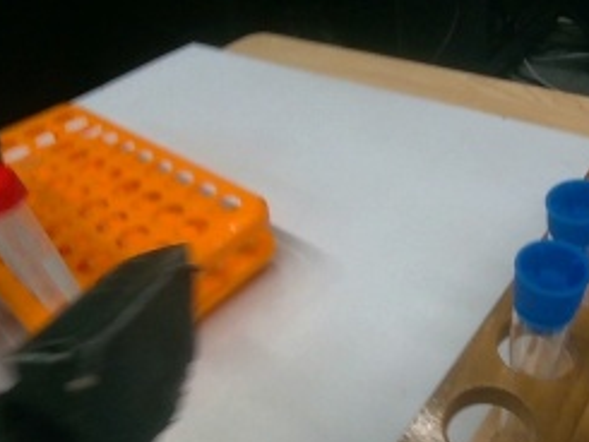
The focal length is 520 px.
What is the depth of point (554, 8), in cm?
193.0
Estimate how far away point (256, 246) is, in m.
0.29
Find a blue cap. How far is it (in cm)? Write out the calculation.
Location: (551, 263)
Edges: (552, 241), (552, 330)
Size in the image = 330 − 241 = 89 px
True size ≈ 2.0 cm
Depth = focal length × true size ÷ size in the image = 520 × 2.0 ÷ 89 = 11.7 cm
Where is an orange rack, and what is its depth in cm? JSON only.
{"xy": [126, 200], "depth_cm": 29.6}
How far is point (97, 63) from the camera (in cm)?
111.4
